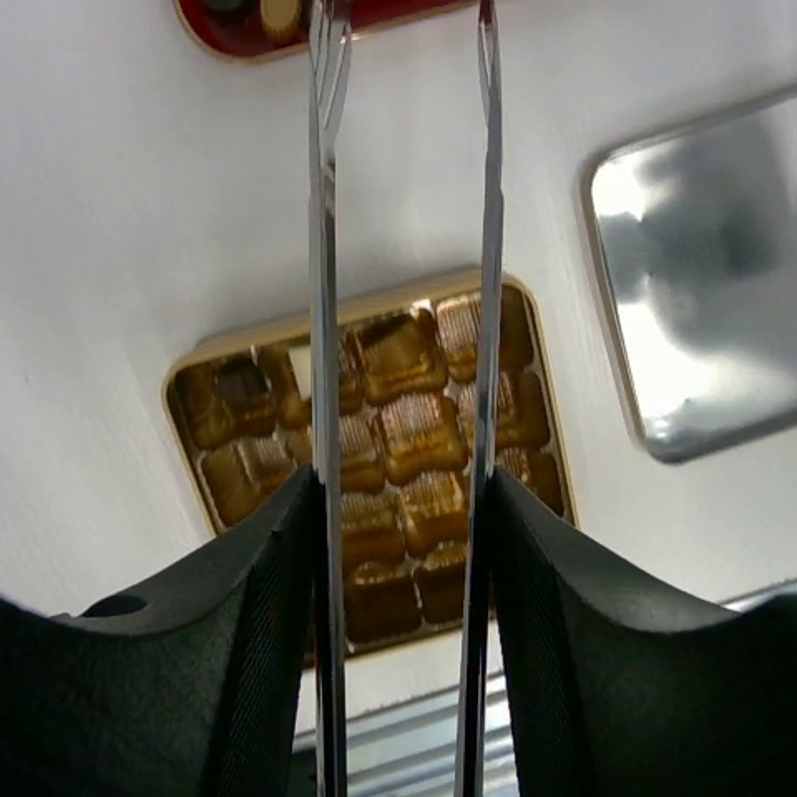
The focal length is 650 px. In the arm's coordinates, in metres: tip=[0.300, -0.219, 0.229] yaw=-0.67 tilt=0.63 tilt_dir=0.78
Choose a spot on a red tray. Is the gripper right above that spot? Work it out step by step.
Red tray: at (239, 40)
Going straight down, the gripper lands at: (375, 353)
Offset right in the picture ≈ -0.060 m
Offset up in the picture ≈ 0.143 m
Picture right, in the arm's axes = (cos(yaw), sin(yaw)) = (cos(-0.67), sin(-0.67)) = (0.784, -0.621)
Picture up, in the arm's axes = (-sin(yaw), cos(yaw)) = (0.621, 0.784)
Move = offset right × picture right + offset up × picture up = -0.060 × (0.784, -0.621) + 0.143 × (0.621, 0.784) = (0.042, 0.149) m
Target = tip + move = (0.300, -0.219) + (0.042, 0.149) = (0.342, -0.070) m
Length of the move = √(0.042² + 0.149²) = 0.155 m
Lined up (within 0.02 m)? 0.155 ≥ 0.02, so no
